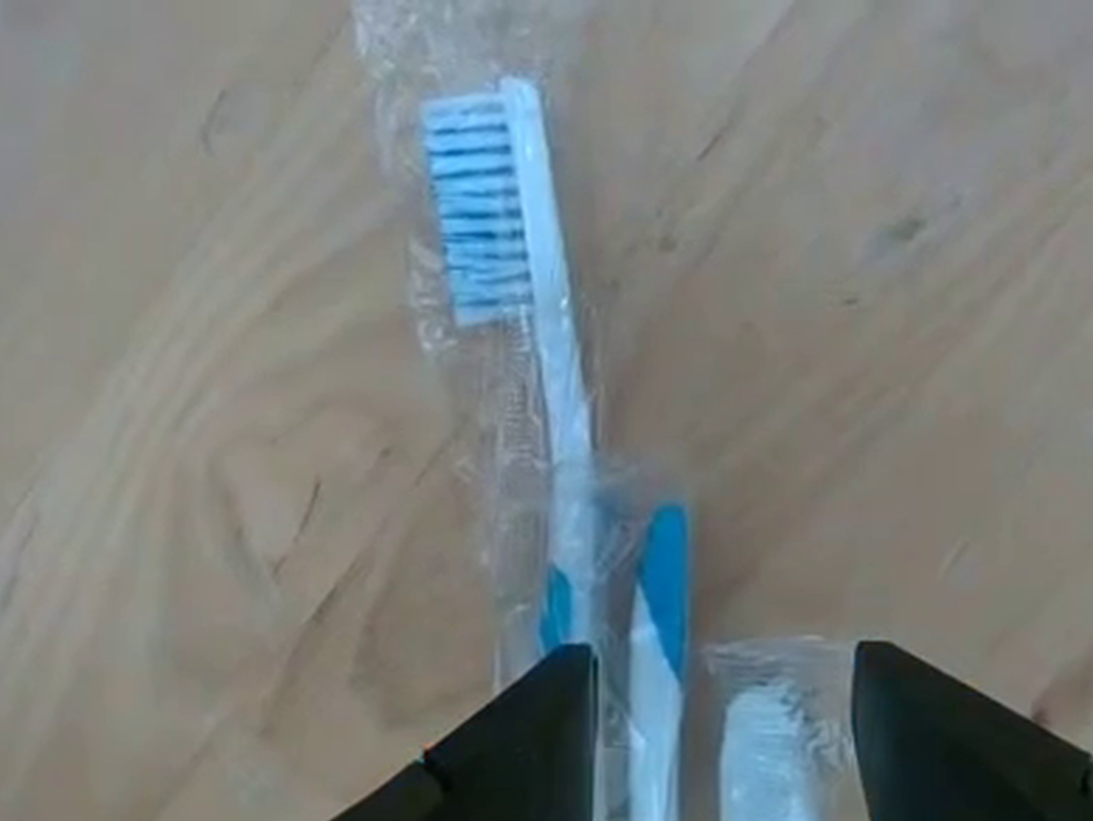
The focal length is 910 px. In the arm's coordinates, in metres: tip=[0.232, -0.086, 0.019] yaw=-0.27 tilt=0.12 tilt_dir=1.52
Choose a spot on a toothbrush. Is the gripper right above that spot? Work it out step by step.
Toothbrush: pixel (768, 760)
Going straight down, the gripper lands at: (706, 596)
Error right in the picture ≈ 0.009 m
Error up in the picture ≈ -0.026 m
Picture right, in the arm's axes = (cos(yaw), sin(yaw)) = (cos(-0.27), sin(-0.27)) = (0.964, -0.267)
Picture up, in the arm's axes = (-sin(yaw), cos(yaw)) = (0.267, 0.964)
Move = error right × picture right + error up × picture up = 0.009 × (0.964, -0.267) + (-0.026) × (0.267, 0.964) = (0.002, -0.027) m
Target = tip + move = (0.232, -0.086) + (0.002, -0.027) = (0.234, -0.113) m
Length of the move = √(0.002² + (-0.027)²) = 0.027 m
Lined up (within 0.02 m)? 0.027 ≥ 0.02, so no
